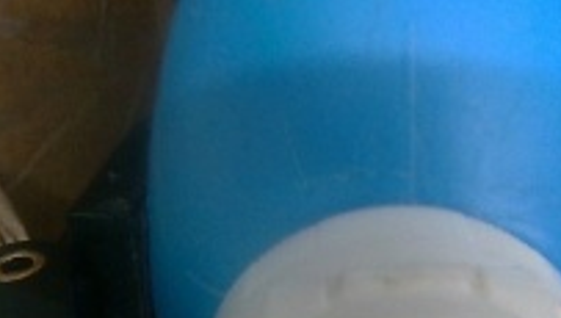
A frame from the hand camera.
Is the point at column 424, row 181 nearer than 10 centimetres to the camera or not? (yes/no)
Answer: Yes
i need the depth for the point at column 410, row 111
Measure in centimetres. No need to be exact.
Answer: About 7 centimetres
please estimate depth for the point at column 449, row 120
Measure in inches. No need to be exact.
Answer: About 3 inches
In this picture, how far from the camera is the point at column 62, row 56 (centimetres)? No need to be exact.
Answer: About 10 centimetres
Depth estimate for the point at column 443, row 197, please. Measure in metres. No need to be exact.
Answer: About 0.07 metres
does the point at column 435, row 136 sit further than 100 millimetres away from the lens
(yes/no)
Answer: No
